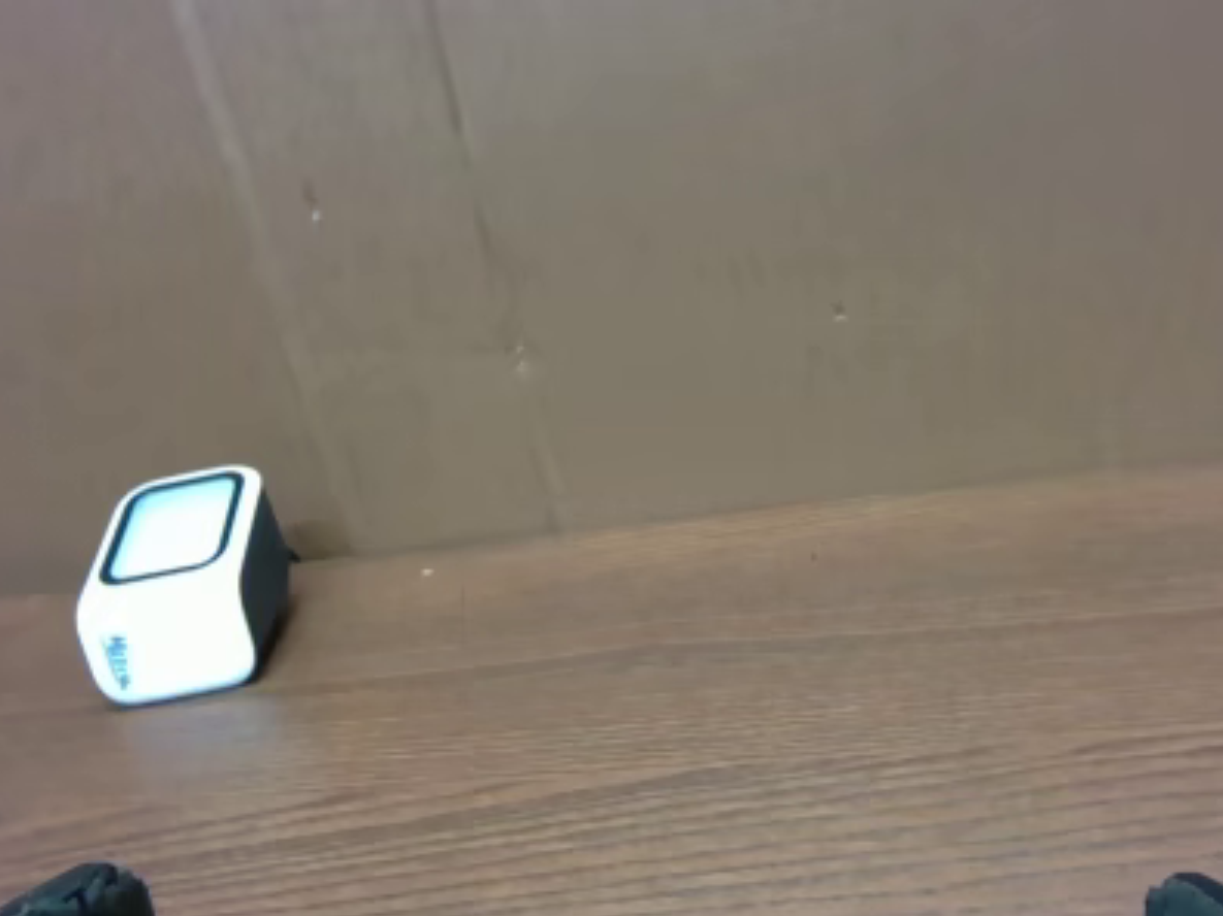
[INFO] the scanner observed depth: 0.532 metres
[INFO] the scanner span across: 0.116 metres
